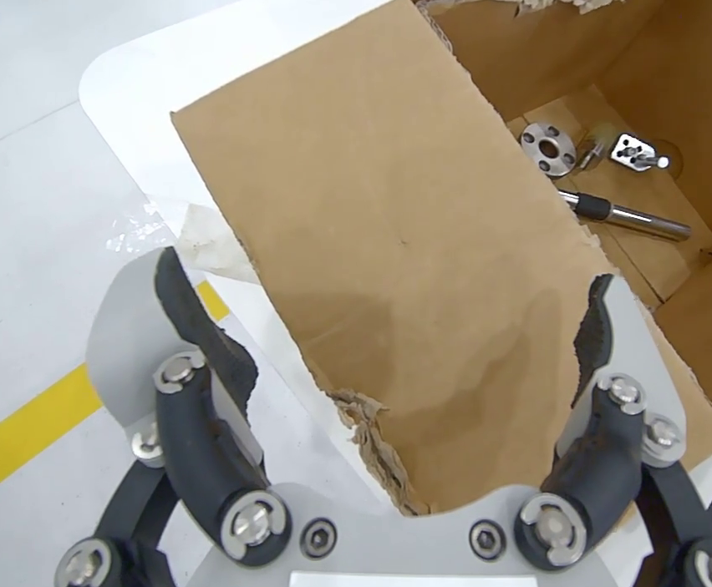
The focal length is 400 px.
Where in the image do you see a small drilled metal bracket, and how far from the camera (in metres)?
(633,150), 0.343 metres

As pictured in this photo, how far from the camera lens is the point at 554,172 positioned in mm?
321

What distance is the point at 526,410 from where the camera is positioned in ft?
0.444

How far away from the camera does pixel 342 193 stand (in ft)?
0.510

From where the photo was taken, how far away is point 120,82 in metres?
0.324

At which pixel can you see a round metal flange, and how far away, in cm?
(548,147), 33.1 cm

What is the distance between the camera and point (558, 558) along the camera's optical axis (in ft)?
0.175

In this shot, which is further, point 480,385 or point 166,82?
point 166,82

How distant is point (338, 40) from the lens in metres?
0.169

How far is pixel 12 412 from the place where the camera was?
0.839 m

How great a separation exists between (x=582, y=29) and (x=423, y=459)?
0.317m

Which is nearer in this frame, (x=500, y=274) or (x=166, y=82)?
(x=500, y=274)

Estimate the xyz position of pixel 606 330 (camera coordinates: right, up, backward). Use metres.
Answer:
(0.062, -0.009, -0.093)

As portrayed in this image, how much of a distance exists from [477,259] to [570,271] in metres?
0.037

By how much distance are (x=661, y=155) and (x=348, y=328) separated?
1.242 ft

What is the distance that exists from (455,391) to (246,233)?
0.317 ft

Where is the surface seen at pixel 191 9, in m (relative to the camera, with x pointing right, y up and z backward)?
(-0.494, 0.843, -1.149)

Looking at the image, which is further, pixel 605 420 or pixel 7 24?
pixel 7 24

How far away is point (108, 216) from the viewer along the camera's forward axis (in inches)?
37.96
